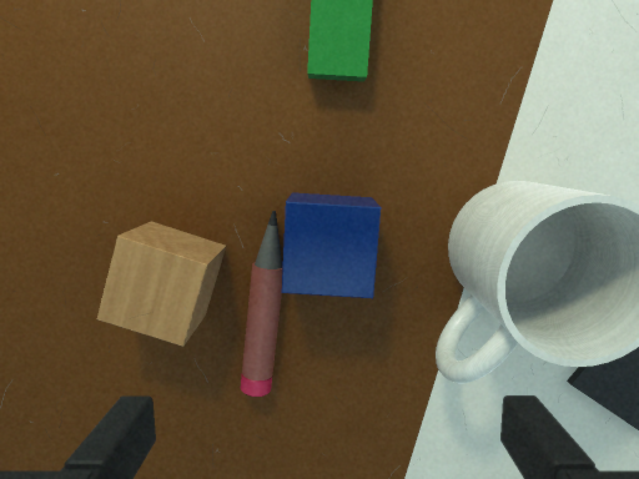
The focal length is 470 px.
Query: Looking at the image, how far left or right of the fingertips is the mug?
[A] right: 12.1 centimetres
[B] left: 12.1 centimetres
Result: A
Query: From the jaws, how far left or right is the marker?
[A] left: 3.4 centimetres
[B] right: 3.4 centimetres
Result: A
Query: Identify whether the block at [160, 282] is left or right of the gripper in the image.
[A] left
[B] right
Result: A
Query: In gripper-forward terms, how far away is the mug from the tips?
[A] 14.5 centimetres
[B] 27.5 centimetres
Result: A
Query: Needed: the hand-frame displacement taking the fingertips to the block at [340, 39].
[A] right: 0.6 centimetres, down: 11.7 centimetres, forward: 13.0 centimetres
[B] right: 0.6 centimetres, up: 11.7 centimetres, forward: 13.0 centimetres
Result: B
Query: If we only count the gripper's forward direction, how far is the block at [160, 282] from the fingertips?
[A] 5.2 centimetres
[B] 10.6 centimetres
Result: B
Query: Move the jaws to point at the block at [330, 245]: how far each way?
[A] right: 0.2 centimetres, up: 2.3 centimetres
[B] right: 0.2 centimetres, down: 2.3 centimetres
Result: A
